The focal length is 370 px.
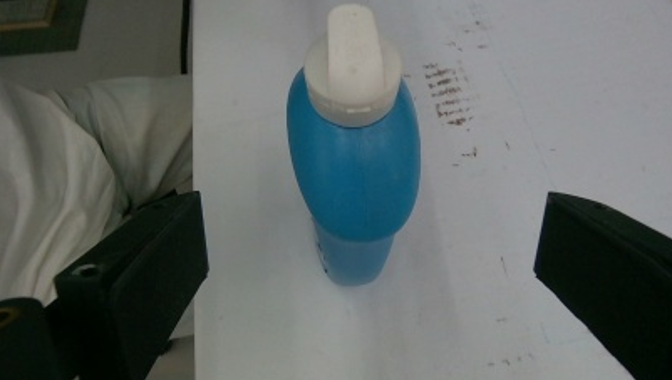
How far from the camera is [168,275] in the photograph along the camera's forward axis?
0.248 feet

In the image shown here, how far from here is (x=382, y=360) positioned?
25.7cm

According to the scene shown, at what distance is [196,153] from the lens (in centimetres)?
32.4

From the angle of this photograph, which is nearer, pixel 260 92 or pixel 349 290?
pixel 349 290

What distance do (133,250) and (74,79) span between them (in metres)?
1.418

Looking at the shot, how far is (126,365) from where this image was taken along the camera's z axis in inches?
2.46

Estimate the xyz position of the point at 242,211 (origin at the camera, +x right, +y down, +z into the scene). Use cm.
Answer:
(-7.8, 1.8, 30.2)

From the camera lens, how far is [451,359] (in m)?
0.256

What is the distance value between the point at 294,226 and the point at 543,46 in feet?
0.998

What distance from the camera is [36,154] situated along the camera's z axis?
387mm

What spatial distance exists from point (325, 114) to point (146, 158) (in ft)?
1.452

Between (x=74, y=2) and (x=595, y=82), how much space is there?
1.621 m

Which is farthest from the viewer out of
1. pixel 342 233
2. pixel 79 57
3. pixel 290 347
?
pixel 79 57

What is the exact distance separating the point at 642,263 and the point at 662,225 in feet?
0.993

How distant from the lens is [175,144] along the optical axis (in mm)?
499

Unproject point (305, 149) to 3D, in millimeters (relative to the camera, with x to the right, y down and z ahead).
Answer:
(-11, -15, 134)

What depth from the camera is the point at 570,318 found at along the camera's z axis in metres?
0.264

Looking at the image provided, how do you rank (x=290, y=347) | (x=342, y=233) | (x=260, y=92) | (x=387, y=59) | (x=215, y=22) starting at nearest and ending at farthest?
(x=387, y=59)
(x=342, y=233)
(x=290, y=347)
(x=260, y=92)
(x=215, y=22)

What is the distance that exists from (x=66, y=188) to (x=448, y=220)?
1.309ft

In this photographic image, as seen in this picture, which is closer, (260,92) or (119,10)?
(260,92)

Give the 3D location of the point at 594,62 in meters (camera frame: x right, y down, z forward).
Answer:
(0.251, -0.124, 0.349)

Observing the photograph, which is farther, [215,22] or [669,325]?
[215,22]

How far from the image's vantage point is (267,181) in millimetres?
311
